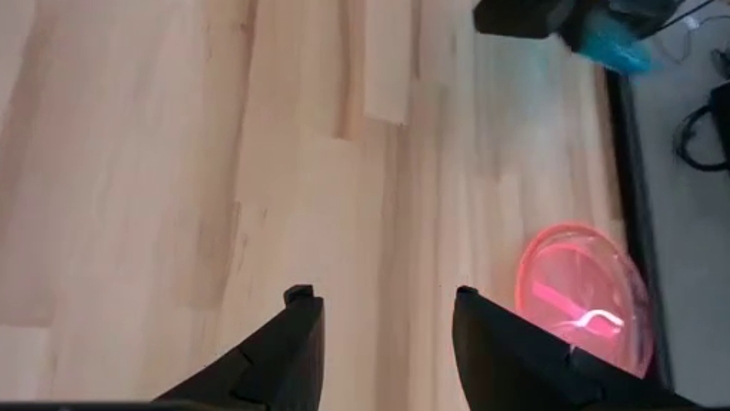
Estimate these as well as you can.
In camera coordinates, point (33, 134) has a depth of 27.7 cm.
Point (136, 194) lies at roughly 29.2 cm from the camera.
Point (649, 241) is at a depth of 46.9 cm.
The camera is separated from point (647, 374) by 43.2 cm.
